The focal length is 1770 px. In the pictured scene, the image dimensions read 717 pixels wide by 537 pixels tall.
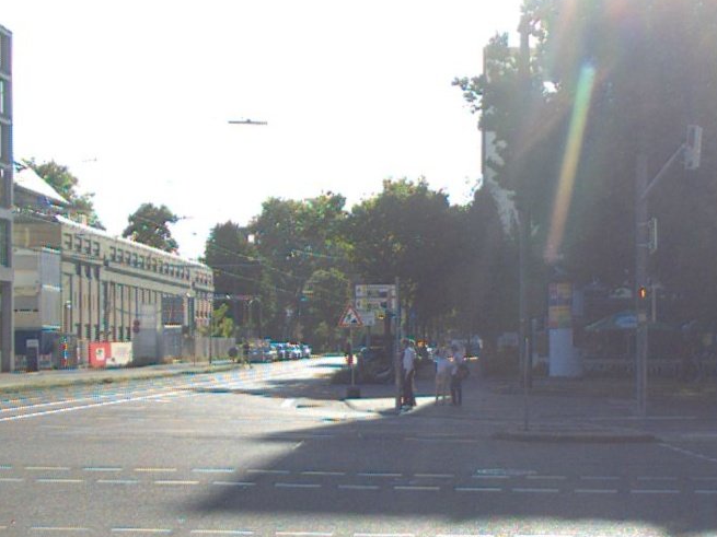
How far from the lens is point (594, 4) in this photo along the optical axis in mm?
52553

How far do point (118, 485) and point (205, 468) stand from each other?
9.51 ft

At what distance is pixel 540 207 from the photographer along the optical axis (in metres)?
52.0

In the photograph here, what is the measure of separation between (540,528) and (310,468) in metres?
7.82

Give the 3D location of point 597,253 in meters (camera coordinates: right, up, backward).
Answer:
(6.69, 0.43, -49.40)

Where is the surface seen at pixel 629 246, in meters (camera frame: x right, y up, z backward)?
(7.54, 0.59, -48.73)

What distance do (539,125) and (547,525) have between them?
38442 mm

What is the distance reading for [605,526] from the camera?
16.3 metres

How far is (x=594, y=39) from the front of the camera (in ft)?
172

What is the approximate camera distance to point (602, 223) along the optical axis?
5179cm

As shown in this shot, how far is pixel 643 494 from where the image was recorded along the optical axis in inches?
779

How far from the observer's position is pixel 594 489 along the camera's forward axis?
67.2ft

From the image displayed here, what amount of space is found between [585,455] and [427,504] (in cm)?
769

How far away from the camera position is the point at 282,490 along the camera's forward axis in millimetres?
20033

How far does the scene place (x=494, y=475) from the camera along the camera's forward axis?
73.9 feet

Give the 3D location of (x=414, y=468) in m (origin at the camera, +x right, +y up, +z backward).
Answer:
(0.73, -2.55, -23.46)
